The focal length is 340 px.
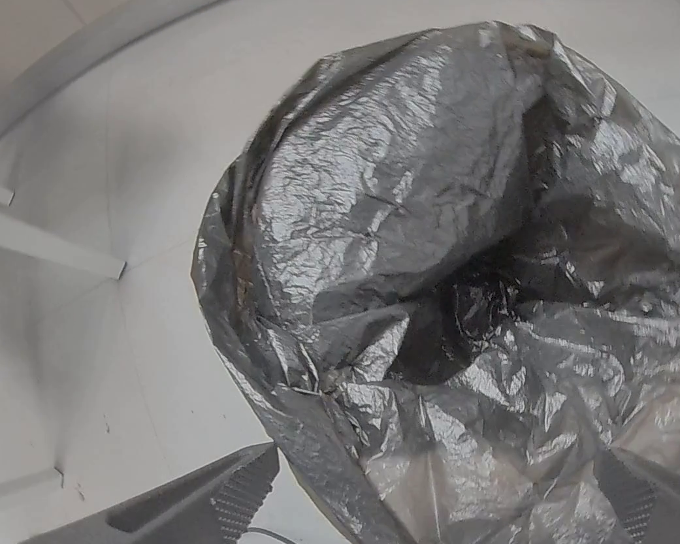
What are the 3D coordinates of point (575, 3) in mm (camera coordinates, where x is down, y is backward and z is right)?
(-542, -448, 417)

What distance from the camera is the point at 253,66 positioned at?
19.24 inches

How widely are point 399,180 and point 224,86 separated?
1.551ft

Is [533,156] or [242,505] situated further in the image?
[533,156]

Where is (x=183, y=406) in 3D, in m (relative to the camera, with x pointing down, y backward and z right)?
(0.158, -0.392, -0.197)

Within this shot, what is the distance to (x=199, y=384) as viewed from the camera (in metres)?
0.395

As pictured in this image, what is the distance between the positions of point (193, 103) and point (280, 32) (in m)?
0.180

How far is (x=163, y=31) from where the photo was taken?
0.551 metres

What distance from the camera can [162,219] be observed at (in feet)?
1.483

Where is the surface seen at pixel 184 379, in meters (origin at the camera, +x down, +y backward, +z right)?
(0.127, -0.399, -0.194)

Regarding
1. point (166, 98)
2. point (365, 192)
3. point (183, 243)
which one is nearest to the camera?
point (365, 192)

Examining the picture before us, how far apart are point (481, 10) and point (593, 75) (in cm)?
48.7

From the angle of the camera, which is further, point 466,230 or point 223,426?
point 223,426

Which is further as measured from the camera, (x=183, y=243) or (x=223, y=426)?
(x=183, y=243)

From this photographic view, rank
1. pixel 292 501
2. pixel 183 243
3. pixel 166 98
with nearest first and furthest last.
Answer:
pixel 292 501
pixel 183 243
pixel 166 98

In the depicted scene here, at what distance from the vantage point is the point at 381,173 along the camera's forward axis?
13.9 cm

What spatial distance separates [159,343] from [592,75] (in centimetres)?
49.7

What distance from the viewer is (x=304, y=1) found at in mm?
512

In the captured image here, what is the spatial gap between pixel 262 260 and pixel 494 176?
11.6cm

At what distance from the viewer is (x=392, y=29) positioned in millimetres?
471

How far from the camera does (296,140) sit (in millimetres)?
146

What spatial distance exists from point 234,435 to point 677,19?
1187mm

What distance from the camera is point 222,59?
503 mm
